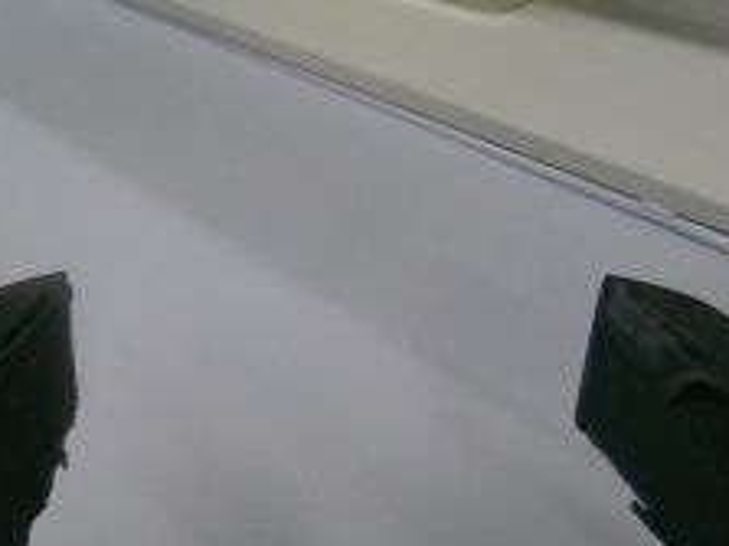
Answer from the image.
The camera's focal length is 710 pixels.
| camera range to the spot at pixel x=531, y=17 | 29.5 centimetres. |
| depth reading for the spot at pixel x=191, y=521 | 16.7 centimetres. |
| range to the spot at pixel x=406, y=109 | 27.2 centimetres. |
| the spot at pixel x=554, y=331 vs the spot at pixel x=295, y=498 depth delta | 3.4 centimetres. |
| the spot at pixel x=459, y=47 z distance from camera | 28.2 centimetres. |
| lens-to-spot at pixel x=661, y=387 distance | 8.5 centimetres. |
